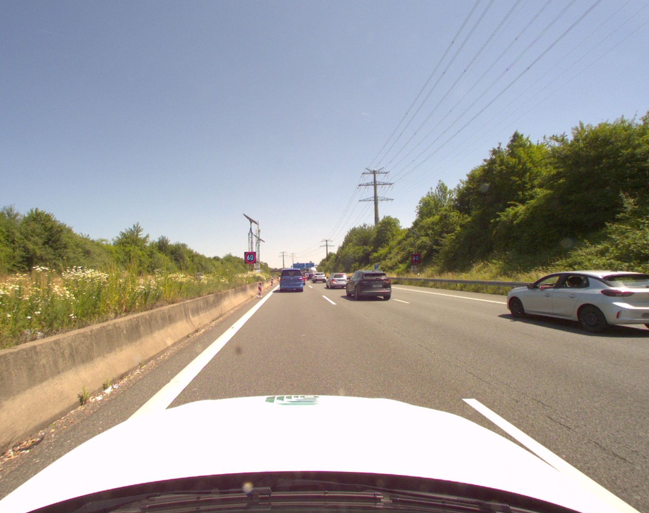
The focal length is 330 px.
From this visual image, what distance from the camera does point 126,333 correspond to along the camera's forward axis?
500 cm

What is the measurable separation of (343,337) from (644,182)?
81.6 ft

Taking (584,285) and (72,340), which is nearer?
(72,340)

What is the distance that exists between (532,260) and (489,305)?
14419 mm

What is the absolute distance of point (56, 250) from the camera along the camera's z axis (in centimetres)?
3662

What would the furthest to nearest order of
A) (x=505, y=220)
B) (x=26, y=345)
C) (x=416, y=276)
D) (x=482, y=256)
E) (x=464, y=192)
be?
(x=464, y=192) > (x=416, y=276) > (x=482, y=256) > (x=505, y=220) > (x=26, y=345)

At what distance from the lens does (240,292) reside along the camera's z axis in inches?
669

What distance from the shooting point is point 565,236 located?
25.7 m

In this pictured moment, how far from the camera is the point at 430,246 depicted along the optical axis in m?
45.4

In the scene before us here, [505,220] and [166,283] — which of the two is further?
[505,220]

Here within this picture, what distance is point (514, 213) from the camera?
30.8 meters

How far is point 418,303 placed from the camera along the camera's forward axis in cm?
1584

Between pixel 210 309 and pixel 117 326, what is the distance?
5.76m

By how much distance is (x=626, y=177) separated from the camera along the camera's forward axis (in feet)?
78.5

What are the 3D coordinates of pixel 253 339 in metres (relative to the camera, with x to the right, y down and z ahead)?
(-1.66, 1.88, 7.41)

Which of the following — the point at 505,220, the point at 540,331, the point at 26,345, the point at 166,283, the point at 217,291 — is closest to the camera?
the point at 26,345

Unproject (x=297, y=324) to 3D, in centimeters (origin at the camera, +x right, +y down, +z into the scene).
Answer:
(-86, 201, 976)

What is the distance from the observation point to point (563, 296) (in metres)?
9.28

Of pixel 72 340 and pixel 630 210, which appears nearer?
pixel 72 340

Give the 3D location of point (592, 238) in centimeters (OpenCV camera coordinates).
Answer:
(1687, -106, 2324)

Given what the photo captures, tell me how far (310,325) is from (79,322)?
5988mm

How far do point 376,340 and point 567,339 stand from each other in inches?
157

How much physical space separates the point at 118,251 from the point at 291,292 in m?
39.7
